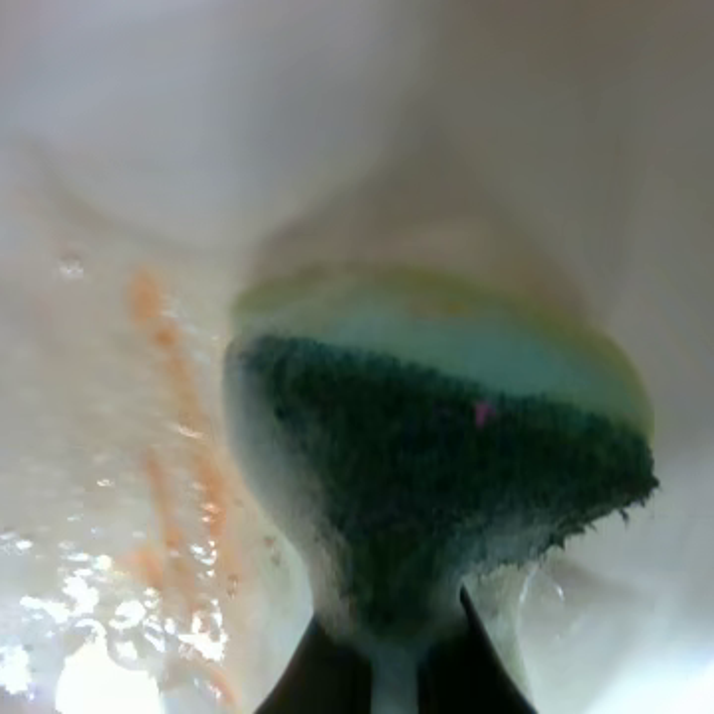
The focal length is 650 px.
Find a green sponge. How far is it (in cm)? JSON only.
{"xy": [389, 359], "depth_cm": 8.3}
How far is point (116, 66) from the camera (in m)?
0.079
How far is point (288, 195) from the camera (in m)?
0.084
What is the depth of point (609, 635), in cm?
10.9
